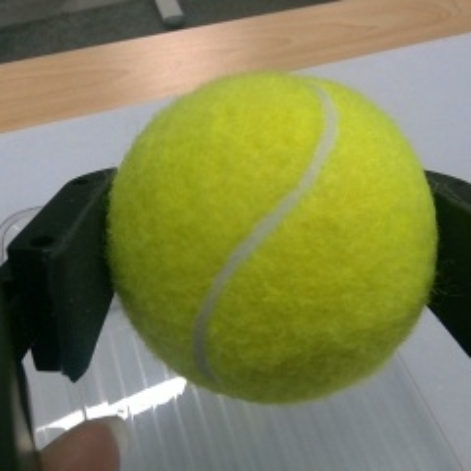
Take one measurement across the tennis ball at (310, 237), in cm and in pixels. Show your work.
Actual size ≈ 6.7 cm
Opposite edges: (108, 237), (436, 237)
Size in the image = 436 - 108 = 328 px
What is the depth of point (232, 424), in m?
0.190
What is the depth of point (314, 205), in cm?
7.2
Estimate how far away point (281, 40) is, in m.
0.373
